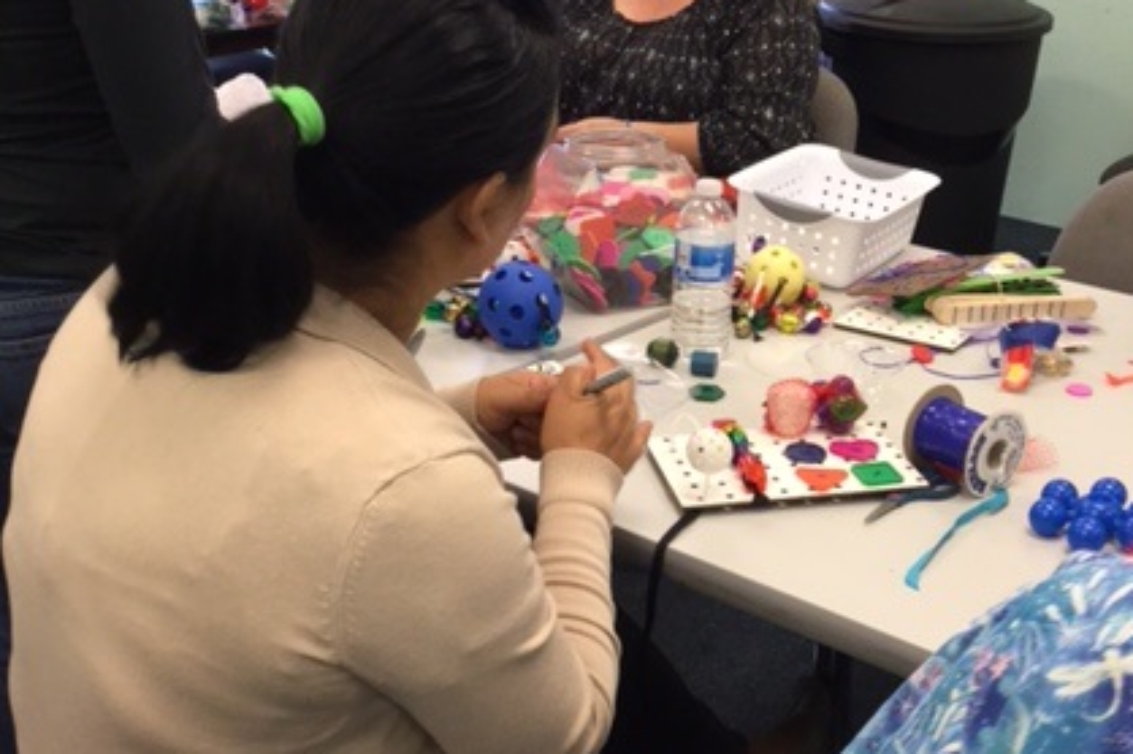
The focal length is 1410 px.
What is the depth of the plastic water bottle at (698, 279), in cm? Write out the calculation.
Edge pixels: (701, 178), (688, 358)
Physical size ≈ 20.9 cm
Size in the image = sqrt((701 - 688)^2 + (358 - 178)^2) = 180 px
Distance = focal length * physical size / size in the image = 1410 * 20.9 / 180 = 163.7 cm
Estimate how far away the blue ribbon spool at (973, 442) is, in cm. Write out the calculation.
Edge pixels: (906, 422), (1017, 468)
Physical size ≈ 11.3 cm
Size in the image = sqrt((1017 - 906)^2 + (468 - 422)^2) = 120 px
Distance = focal length * physical size / size in the image = 1410 * 11.3 / 120 = 132.8 cm
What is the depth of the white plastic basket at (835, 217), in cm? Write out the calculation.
Edge pixels: (728, 181), (940, 181)
Physical size ≈ 28.1 cm
Size in the image = 940 - 728 = 212 px
Distance = focal length * physical size / size in the image = 1410 * 28.1 / 212 = 186.9 cm
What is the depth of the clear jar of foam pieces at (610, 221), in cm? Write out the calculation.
Edge pixels: (603, 128), (603, 314)
Physical size ≈ 24.1 cm
Size in the image = 314 - 128 = 186 px
Distance = focal length * physical size / size in the image = 1410 * 24.1 / 186 = 182.7 cm
